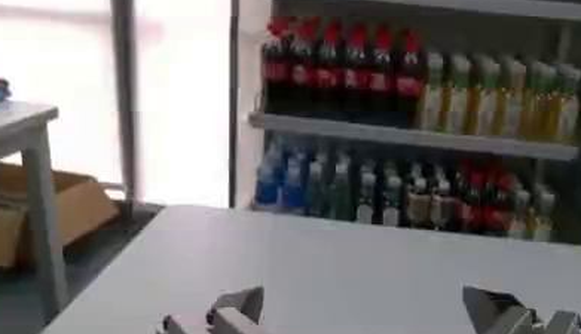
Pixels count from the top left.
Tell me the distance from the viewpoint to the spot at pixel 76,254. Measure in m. About 1.96 m.
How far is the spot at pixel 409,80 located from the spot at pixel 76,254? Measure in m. Estimated: 1.44 m.
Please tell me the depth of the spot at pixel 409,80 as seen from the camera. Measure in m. Roughly 1.27 m.
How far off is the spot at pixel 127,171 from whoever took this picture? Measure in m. Somewhere near 2.17 m.
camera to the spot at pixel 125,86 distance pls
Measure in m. It's about 2.04 m away.
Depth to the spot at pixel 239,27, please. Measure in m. Estimated at 1.28 m.
